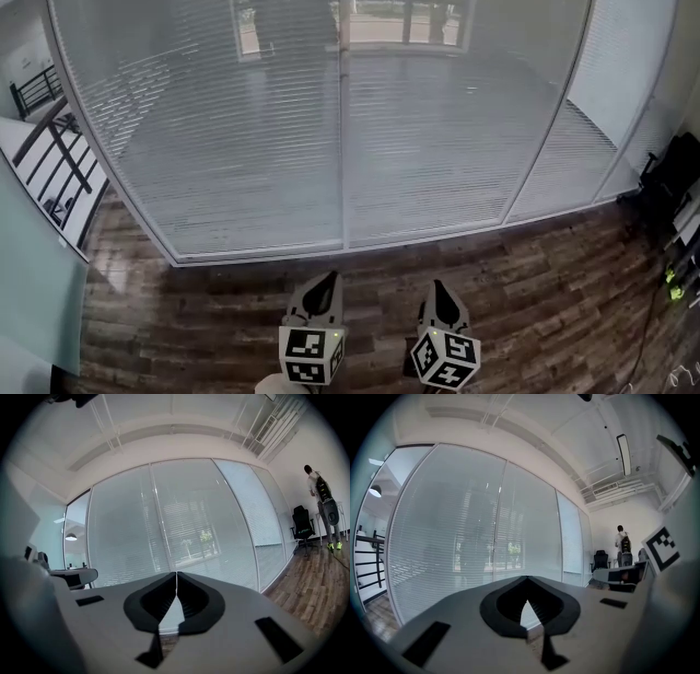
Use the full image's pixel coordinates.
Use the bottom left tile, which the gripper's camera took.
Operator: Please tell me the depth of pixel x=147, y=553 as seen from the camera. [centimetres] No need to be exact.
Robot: 88 cm
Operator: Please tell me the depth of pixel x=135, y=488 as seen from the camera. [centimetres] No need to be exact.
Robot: 102 cm
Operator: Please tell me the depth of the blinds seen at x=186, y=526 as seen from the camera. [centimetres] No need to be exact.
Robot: 94 cm
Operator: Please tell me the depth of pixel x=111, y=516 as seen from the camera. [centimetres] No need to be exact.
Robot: 95 cm
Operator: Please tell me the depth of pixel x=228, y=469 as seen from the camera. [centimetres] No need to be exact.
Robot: 112 cm
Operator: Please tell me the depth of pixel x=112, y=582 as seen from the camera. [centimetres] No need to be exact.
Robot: 80 cm
